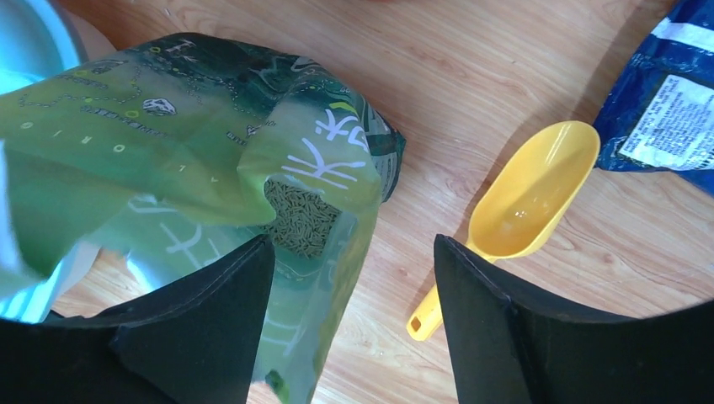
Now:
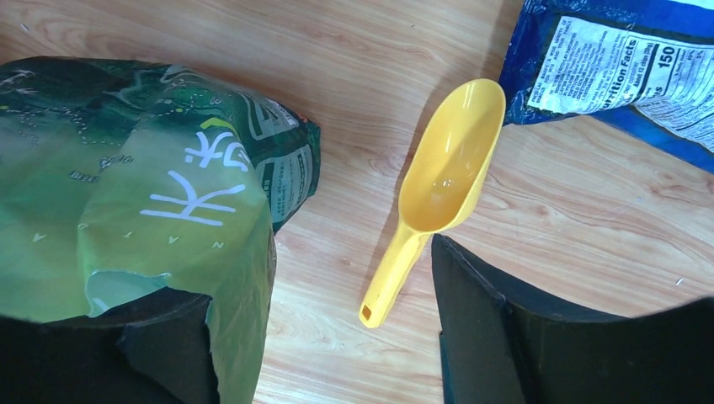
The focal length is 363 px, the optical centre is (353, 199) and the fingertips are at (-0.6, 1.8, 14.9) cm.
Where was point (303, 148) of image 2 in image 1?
[392, 154]
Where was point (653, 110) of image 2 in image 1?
out of view
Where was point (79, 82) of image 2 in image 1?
[227, 58]
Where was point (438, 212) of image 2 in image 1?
[507, 240]
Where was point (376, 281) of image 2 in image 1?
[431, 296]
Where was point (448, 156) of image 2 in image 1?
[526, 188]
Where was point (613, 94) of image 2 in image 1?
[711, 156]
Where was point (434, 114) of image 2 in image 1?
[521, 147]
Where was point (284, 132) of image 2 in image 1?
[383, 135]
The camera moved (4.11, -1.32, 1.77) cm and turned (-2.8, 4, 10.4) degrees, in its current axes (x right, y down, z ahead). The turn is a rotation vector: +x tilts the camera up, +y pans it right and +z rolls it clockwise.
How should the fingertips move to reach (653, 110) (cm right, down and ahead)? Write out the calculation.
Same point in image 1: out of view, so can't triangulate
Depth by eye: about 23.3 cm
Right of the camera: about 19.6 cm
Down from the camera: about -5.8 cm
Offset = (right, down, depth) - fingertips = (19.6, -5.8, 23.3) - (-0.6, 1.8, 14.9) = (20.2, -7.6, 8.4) cm
Would closing now pinch that exact spot? no
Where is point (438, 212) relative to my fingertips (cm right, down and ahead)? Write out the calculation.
Same point in image 1: (507, 240)
Lens distortion: small
Without the rotation = (507, 240) rotated by (2.8, -4, -10.4) degrees = (481, 196)
Shift in x = 481 - 438 = 43 px
Pixels from centre = 481 - 353 = 128 px
Depth = (focal length * move right - pixels from centre * move ahead) / shift = (363 * 4.11 - 128 * 1.77) / 43 = (1491.93 - 226.56) / 43 = 1265.37 / 43 = 29.4 cm
Right of the camera = (x - centre x) * depth / focal length = (438 - 353) * 29.4 / 363 = 6.9 cm
Down from the camera = (y - centre y) * depth / focal length = (212 - 199) * 29.4 / 363 = 1.1 cm
Offset = (right, down, depth) - fingertips = (6.9, 1.1, 29.4) - (-0.6, 1.8, 14.9) = (7.5, -0.7, 14.5) cm
Would closing now pinch that exact spot? no
